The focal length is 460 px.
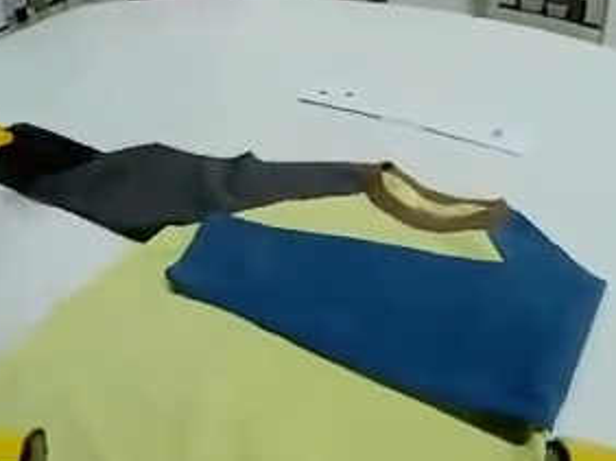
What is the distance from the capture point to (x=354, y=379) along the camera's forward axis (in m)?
0.264

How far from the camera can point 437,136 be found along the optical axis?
1.612ft

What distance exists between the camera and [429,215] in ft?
1.250

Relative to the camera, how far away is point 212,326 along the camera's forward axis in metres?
0.301

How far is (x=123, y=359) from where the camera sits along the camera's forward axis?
283 mm

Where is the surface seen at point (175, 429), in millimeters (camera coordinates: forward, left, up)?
(243, 76, -117)

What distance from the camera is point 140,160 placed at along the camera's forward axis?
1.599 ft

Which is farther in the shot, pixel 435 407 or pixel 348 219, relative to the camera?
pixel 348 219

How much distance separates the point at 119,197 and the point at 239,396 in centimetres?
26.4

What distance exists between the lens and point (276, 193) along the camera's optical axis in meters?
0.421

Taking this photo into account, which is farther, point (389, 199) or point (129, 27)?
point (129, 27)

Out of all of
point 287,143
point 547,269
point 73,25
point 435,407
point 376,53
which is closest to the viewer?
point 435,407

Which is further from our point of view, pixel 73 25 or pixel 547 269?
pixel 73 25

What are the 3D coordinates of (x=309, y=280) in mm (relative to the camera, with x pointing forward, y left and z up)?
(328, -1, -36)

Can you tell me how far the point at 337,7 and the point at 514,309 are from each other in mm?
924

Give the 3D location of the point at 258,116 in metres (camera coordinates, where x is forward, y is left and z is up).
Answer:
(0.557, 0.060, 0.141)

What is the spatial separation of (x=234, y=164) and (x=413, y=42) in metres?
0.477

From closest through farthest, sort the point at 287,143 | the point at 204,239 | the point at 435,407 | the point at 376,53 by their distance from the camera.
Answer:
the point at 435,407, the point at 204,239, the point at 287,143, the point at 376,53

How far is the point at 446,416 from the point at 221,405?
131mm

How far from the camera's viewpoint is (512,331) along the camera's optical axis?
0.906 ft

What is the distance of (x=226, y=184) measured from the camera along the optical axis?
0.436 meters

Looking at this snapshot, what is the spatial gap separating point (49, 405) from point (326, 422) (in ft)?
0.594

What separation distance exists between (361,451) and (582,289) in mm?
203
